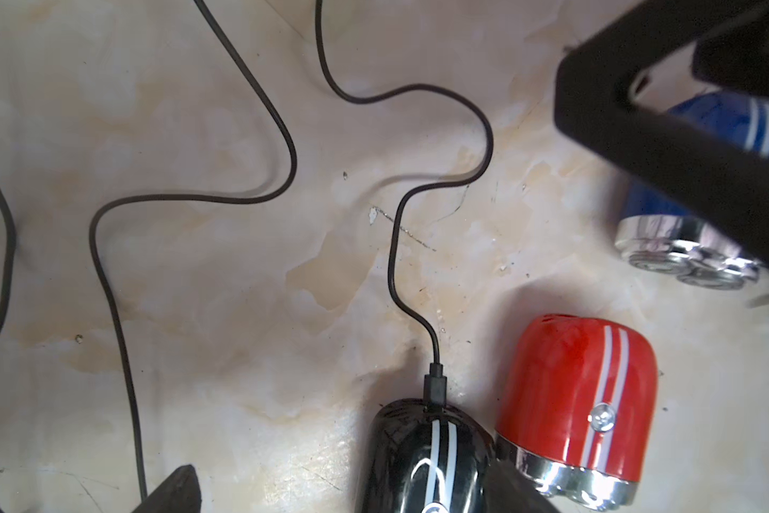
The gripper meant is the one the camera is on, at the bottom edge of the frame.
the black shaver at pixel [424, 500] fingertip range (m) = 0.06
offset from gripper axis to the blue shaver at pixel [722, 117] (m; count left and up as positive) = -0.15, 0.08
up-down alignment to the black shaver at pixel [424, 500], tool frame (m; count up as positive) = -0.04
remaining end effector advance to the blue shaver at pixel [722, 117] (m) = 0.09
